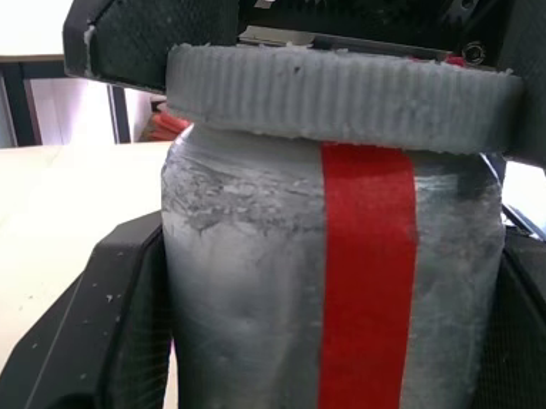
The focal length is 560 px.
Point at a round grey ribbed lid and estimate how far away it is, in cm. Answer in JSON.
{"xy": [344, 97], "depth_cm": 6.2}
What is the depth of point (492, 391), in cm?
7.5
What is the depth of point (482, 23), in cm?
12.1
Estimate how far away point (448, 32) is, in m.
0.12
